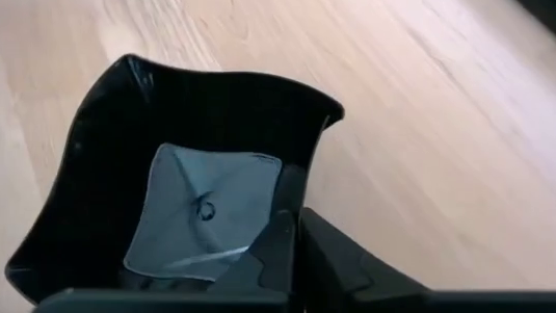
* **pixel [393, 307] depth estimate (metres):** 0.043
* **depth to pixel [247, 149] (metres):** 0.132
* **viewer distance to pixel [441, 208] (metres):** 0.137
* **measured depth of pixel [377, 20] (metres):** 0.178
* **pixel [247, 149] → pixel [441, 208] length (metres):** 0.081
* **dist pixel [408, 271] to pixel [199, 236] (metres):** 0.079
